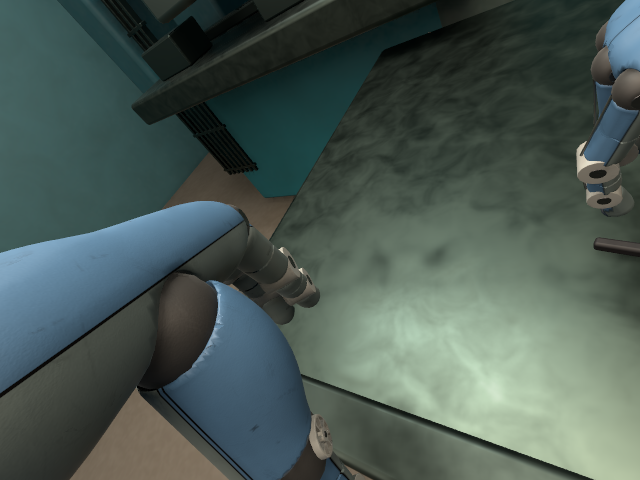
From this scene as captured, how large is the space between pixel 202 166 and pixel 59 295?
424.9 cm

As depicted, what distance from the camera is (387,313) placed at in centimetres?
48.1

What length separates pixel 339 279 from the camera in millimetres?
569

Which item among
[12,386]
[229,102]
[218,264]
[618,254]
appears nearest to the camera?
[12,386]

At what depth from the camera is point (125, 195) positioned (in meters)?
3.51

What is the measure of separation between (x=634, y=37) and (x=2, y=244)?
12.480 ft

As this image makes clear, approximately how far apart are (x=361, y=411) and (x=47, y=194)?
3649 mm

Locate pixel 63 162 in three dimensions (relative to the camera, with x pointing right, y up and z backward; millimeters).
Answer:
(-2326, 703, -3100)

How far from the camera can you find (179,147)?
12.942 ft

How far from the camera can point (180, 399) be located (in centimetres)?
10.6

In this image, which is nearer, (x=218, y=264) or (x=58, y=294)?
(x=58, y=294)

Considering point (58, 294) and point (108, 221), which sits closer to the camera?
point (58, 294)

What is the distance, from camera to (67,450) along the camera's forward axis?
0.07 metres

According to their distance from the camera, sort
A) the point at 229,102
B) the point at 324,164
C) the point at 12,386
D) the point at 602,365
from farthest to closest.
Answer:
the point at 229,102, the point at 324,164, the point at 602,365, the point at 12,386

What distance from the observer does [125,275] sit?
0.310 ft

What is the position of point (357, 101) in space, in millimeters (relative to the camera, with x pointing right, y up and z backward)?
(106, 392, -969)

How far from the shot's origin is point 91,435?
0.08 meters

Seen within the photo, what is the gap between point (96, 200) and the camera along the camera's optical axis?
130.19 inches

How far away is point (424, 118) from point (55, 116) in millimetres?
3564

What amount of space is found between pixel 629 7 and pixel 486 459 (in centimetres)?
36.4

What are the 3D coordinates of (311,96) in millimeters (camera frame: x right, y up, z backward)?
(-42, 715, -1704)

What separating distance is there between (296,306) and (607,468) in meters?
0.41

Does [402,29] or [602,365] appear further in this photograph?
[402,29]
